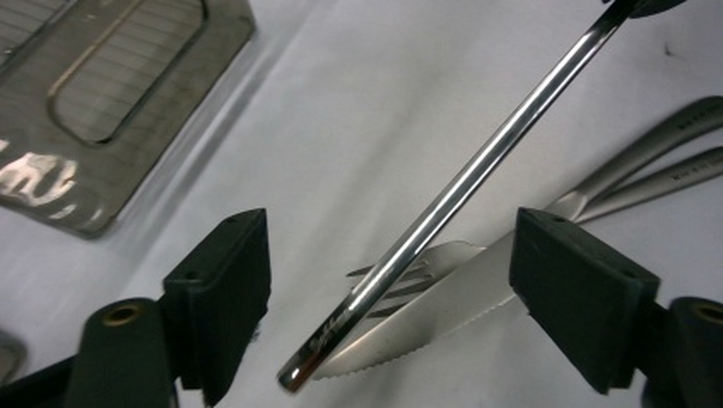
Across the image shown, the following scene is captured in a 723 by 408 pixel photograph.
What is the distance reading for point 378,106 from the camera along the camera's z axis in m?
0.194

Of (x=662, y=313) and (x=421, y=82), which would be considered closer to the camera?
(x=662, y=313)

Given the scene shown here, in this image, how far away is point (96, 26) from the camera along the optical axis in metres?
0.130

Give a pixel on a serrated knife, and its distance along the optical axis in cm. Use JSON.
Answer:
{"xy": [445, 314], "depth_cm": 13.3}

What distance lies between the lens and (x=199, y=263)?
0.070 m

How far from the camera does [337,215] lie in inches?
6.73

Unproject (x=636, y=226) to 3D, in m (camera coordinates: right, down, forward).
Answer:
(0.122, 0.010, 0.162)

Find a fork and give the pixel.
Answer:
[414, 275]

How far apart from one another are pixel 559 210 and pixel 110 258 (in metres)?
0.198

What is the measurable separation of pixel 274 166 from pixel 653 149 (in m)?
0.178

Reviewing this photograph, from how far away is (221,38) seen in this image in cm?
19.2

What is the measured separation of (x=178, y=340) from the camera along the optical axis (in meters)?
0.066

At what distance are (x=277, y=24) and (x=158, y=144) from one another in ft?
0.331

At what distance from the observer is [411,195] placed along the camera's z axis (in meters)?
0.173

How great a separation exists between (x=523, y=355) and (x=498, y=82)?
13.6cm

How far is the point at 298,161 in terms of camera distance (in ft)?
0.601

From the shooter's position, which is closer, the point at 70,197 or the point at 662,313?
the point at 662,313

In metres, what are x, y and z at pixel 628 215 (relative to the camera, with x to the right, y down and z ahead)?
(0.119, 0.005, 0.164)

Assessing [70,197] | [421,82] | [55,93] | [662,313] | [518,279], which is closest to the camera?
[662,313]
